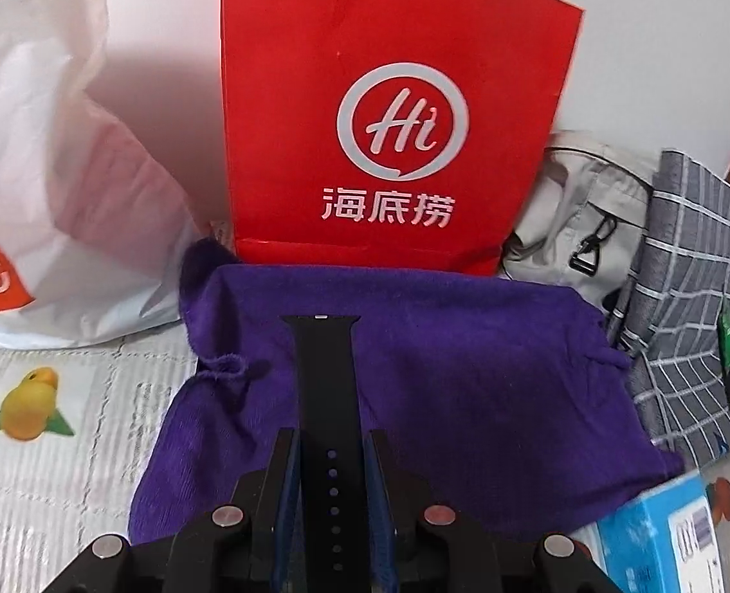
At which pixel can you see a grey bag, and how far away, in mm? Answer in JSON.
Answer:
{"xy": [575, 214], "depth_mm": 328}

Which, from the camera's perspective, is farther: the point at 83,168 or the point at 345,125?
the point at 345,125

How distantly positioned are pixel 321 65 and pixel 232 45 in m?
0.05

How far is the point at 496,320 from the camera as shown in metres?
0.34

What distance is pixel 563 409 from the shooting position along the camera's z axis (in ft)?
0.94

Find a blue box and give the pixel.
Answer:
(671,556)

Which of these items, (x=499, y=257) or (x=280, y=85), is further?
(x=499, y=257)

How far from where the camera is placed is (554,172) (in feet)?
1.04

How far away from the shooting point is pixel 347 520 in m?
0.10

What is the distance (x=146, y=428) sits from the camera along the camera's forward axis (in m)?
0.23

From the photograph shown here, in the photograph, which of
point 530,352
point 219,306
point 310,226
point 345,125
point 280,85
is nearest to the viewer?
point 280,85

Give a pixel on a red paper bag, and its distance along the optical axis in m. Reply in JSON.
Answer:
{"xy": [389, 106], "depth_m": 0.228}

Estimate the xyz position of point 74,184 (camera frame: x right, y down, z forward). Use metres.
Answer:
(-0.148, -0.064, 0.160)

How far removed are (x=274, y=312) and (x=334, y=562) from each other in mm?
219

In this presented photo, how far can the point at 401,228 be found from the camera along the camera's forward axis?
0.981 ft

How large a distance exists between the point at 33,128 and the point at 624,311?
0.46 metres

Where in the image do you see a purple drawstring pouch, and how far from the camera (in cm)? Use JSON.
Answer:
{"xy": [465, 395], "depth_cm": 28.5}

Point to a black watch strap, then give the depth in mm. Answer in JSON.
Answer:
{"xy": [326, 381], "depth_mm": 134}

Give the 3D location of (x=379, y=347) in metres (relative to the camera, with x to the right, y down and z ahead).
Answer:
(0.011, 0.039, 0.302)

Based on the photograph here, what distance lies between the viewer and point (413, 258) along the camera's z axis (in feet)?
1.05

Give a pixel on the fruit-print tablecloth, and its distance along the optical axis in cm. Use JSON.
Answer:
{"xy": [35, 472], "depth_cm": 17.8}

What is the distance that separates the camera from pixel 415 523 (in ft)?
0.24

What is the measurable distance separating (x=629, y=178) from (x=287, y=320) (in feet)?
1.08
